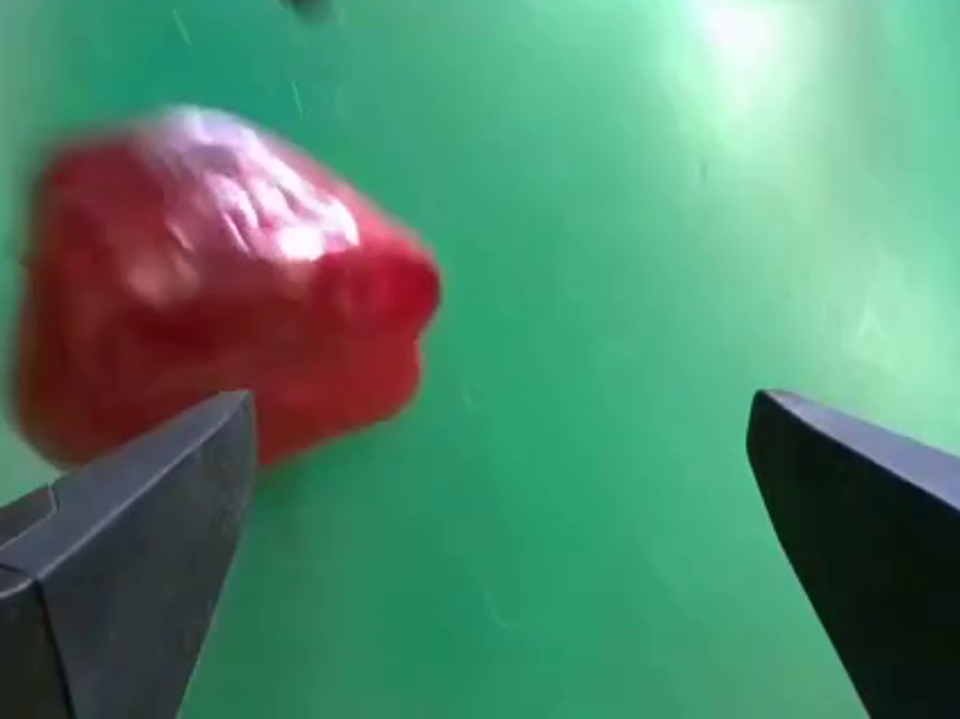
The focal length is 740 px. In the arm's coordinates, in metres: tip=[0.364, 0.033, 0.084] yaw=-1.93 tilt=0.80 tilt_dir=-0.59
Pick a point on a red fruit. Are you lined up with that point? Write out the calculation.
Red fruit: at (224, 276)
Spot straight below the gripper: (414, 522)
Error right in the image ≈ -0.048 m
Error up in the image ≈ 0.031 m
Image right, in the arm's axes = (cos(yaw), sin(yaw)) = (cos(-1.93), sin(-1.93)) = (-0.352, -0.936)
Image up, in the arm's axes = (-sin(yaw), cos(yaw)) = (0.936, -0.352)
Move = error right × image right + error up × image up = -0.048 × (-0.352, -0.936) + 0.031 × (0.936, -0.352) = (0.046, 0.034) m
Target = tip + move = (0.364, 0.033) + (0.046, 0.034) = (0.410, 0.067) m
Length of the move = √(0.046² + 0.034²) = 0.057 m
Lined up (within 0.02 m)? 0.057 ≥ 0.02, so no
